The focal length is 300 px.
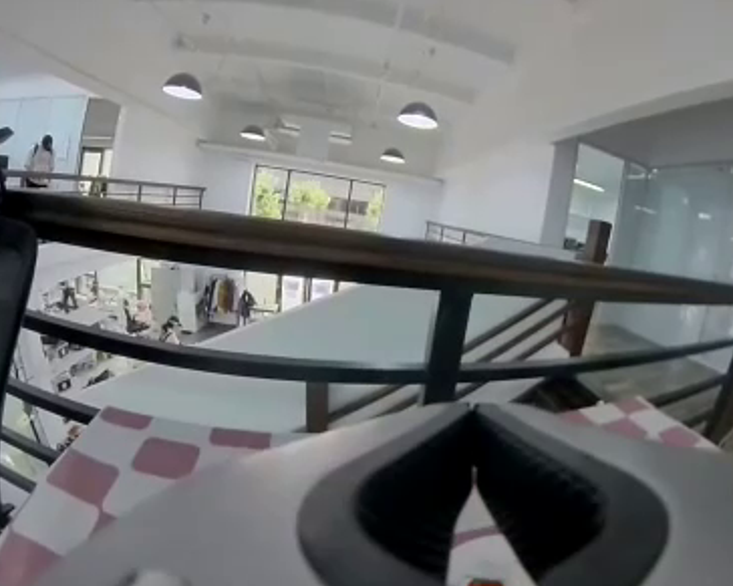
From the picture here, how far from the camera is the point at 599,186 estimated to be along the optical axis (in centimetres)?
326.9

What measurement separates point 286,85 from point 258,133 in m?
0.963

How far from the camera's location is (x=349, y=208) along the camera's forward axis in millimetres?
5500

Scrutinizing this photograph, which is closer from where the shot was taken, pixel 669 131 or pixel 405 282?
pixel 405 282

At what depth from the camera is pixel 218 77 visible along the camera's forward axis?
4.595 m

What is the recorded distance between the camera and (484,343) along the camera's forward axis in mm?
2148

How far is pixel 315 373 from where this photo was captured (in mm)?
520

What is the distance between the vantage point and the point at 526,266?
18.44 inches

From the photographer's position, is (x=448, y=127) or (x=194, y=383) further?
(x=448, y=127)

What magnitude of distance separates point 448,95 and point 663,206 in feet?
12.002

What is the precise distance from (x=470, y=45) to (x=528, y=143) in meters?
1.535

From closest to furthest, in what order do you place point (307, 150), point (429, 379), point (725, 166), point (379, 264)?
1. point (379, 264)
2. point (429, 379)
3. point (725, 166)
4. point (307, 150)

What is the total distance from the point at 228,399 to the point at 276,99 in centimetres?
523.9

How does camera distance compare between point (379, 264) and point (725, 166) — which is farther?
point (725, 166)

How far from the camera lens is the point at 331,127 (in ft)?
16.802

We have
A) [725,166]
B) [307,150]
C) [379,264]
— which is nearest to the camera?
[379,264]

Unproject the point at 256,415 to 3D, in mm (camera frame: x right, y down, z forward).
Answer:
(-692, 749, 1894)

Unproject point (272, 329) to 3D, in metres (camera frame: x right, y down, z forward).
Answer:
(-0.558, 0.217, 1.880)

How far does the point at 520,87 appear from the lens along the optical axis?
293.8 centimetres

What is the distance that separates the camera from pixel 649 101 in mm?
1214

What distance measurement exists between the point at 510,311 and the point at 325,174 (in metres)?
4.356

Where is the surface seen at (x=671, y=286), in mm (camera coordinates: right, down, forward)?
(736, 9, 504)

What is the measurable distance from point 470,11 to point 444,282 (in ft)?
12.649
